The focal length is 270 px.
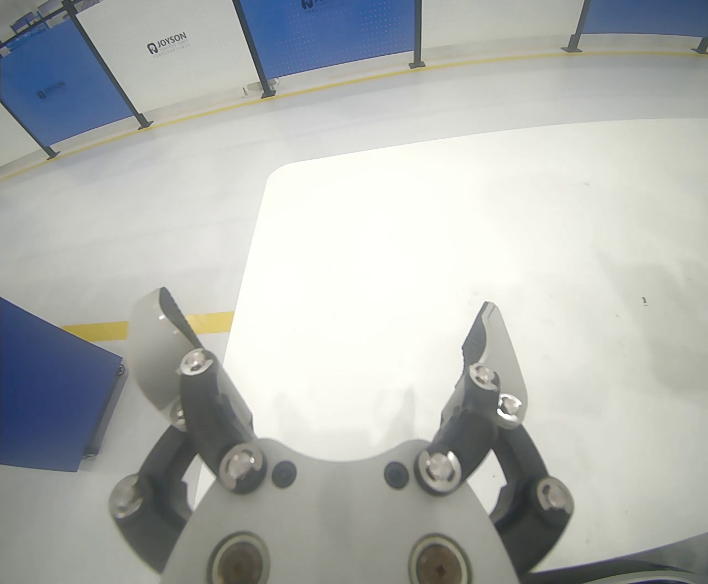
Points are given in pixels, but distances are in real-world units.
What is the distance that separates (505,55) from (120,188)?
3689mm

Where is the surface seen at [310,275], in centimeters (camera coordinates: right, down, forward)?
(-4.5, -2.2, 35.7)

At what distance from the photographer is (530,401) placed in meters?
0.235

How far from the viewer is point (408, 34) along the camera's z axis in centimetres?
229.6

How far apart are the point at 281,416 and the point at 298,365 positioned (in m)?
0.053

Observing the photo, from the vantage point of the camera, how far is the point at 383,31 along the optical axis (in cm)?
228.9

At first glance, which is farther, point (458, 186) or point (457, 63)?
point (457, 63)

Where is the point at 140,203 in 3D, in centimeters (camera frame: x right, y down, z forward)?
(-151.9, -66.4, 192.0)

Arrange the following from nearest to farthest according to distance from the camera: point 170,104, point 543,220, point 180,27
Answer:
point 543,220
point 180,27
point 170,104

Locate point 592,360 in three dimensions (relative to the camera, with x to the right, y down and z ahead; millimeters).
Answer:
(242, 66, 243)

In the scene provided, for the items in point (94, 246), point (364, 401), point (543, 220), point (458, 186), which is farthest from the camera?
point (94, 246)

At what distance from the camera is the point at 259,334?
0.321 m

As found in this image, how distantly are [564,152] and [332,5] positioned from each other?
284.9 centimetres

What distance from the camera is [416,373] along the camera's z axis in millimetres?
267

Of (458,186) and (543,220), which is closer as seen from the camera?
(543,220)

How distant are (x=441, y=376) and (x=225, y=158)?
236.3 cm

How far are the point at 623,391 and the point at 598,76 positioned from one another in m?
3.154

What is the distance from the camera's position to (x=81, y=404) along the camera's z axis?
2.875 ft

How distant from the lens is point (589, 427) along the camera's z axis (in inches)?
8.47

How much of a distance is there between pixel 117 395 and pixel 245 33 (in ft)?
9.987

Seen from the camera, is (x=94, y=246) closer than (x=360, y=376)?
No

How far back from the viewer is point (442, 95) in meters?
2.057

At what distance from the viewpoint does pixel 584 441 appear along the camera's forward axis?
21.1 cm
